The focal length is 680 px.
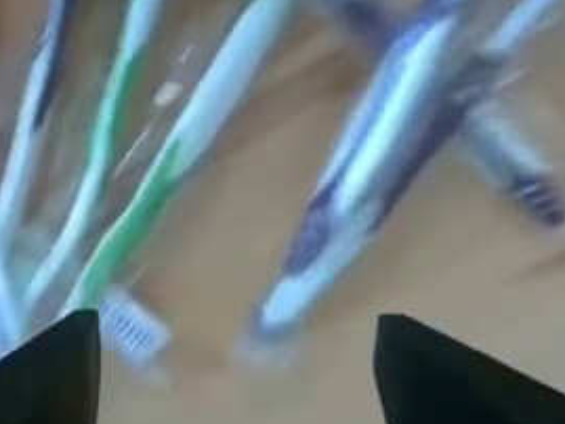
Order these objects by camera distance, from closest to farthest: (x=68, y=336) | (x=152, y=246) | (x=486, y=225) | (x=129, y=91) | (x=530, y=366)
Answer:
(x=68, y=336) < (x=129, y=91) < (x=152, y=246) < (x=486, y=225) < (x=530, y=366)

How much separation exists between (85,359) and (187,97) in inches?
4.56

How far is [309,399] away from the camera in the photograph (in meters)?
0.266

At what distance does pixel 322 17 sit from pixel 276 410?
0.151 metres

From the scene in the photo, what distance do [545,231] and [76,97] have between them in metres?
0.163

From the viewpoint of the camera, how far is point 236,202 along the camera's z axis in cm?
21.8

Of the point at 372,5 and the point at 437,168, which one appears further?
the point at 437,168

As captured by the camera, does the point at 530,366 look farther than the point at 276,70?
Yes

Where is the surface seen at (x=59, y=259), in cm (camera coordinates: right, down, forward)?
(-6.9, 1.5, 20.2)

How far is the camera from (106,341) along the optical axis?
22.8 centimetres

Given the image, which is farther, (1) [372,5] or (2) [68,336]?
(1) [372,5]

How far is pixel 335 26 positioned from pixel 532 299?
13.0 centimetres

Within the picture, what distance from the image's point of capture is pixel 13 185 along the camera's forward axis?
191 mm

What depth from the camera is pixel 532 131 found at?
23.0 centimetres

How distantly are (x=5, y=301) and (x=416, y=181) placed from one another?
13.8cm

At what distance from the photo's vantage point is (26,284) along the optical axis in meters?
0.204

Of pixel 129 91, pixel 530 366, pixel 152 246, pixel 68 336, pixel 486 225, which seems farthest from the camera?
pixel 530 366

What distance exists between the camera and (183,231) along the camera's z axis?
0.219 metres

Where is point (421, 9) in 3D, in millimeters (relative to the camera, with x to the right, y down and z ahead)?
(35, -53, 188)

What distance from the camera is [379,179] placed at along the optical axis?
0.197 metres

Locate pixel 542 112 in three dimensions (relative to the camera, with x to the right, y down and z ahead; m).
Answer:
(0.079, -0.031, 0.227)

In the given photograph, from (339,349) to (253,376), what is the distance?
0.110 ft

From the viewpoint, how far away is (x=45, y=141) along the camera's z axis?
189 millimetres
